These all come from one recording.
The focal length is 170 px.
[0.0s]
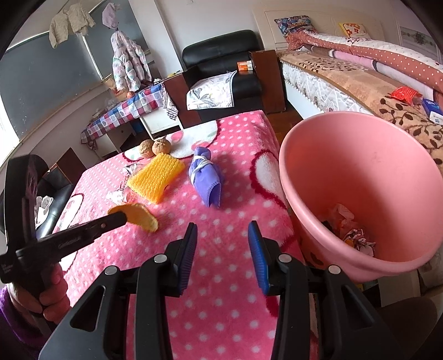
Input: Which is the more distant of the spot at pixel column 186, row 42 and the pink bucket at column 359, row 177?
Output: the spot at pixel column 186, row 42
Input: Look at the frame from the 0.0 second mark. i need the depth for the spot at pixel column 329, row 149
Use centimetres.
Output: about 21.8 cm
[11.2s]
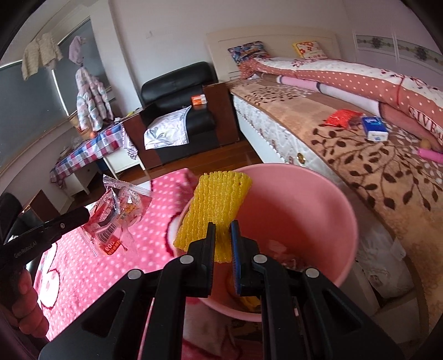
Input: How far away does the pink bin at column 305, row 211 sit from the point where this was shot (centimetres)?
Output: about 26.9 cm
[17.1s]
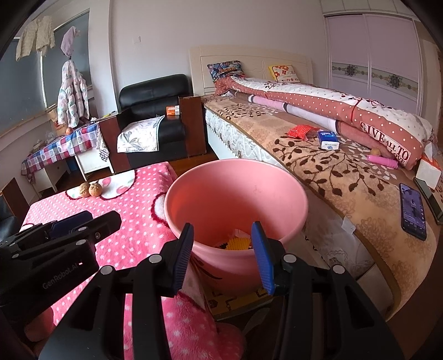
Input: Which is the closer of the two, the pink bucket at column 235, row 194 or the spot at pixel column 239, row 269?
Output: the spot at pixel column 239, row 269
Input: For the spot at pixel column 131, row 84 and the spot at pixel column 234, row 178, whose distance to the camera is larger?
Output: the spot at pixel column 131, row 84
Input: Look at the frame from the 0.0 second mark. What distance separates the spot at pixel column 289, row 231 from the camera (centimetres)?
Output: about 13.4 cm
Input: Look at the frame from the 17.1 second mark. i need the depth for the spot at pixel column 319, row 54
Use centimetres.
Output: about 179.7 cm
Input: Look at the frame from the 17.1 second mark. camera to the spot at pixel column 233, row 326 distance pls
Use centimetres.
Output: about 27.6 cm
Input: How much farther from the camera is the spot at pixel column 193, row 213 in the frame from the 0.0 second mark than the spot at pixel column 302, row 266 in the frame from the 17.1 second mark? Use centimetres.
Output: 12.3 cm
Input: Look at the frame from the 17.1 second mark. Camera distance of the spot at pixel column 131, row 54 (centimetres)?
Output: about 134.7 cm
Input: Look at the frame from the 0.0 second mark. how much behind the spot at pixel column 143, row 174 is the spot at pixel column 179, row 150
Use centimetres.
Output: about 6.5 cm
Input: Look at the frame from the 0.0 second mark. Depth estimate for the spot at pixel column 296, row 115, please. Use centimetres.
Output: about 119.6 cm
